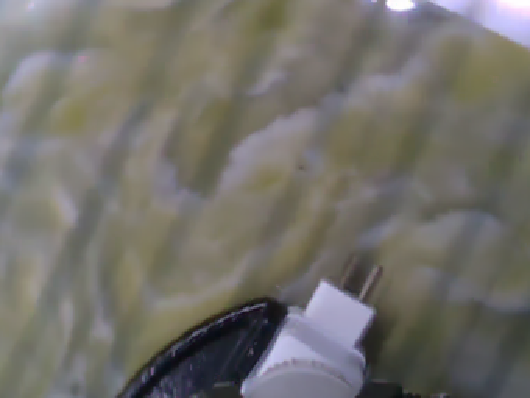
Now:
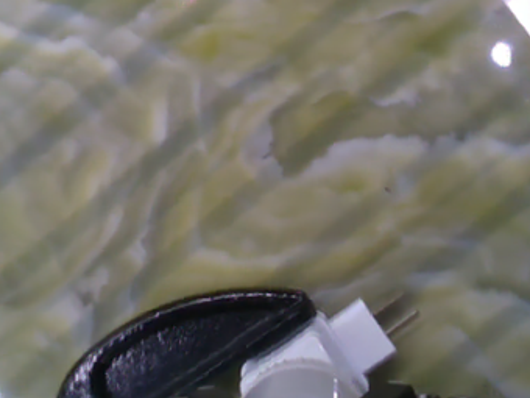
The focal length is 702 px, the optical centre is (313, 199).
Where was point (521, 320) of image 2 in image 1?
[478, 231]
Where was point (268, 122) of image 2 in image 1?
[164, 157]
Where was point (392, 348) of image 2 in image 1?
[371, 311]
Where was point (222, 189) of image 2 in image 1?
[150, 238]
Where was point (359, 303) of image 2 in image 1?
[321, 283]
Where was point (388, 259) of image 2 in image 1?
[331, 231]
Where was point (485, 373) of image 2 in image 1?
[469, 295]
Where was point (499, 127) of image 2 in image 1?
[372, 62]
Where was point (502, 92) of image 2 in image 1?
[358, 30]
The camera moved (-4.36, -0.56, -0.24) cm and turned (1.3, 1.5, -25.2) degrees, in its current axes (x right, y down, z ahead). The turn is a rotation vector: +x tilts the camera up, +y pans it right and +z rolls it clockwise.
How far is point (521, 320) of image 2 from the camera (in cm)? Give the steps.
Match in image 1: (478, 231)
Lens distortion: small
With the camera's turn undone = (478, 231) rotated by (-1.3, -1.5, 25.2) degrees = (427, 309)
Disparity in x = 427 - 521 = -94 px
Pixels from centre = 427 - 313 = 114 px
Depth = (focal length * move right - pixels from centre * move ahead) / disparity = (702 * (-4.36) - 114 * (-0.24)) / (-94) = (-3060.72 - (-27.36)) / (-94) = -3033.36 / (-94) = 32.3 cm
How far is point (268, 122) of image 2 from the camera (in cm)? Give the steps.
Match in image 1: (164, 157)
Lens distortion: small
With the camera's turn undone = (164, 157) rotated by (-1.3, -1.5, 25.2) degrees = (174, 109)
Disparity in x = 174 - 268 = -94 px
Pixels from centre = 174 - 313 = -139 px
Depth = (focal length * move right - pixels from centre * move ahead) / disparity = (702 * (-4.36) - (-139) * (-0.24)) / (-94) = (-3060.72 - 33.36) / (-94) = -3094.08 / (-94) = 32.9 cm
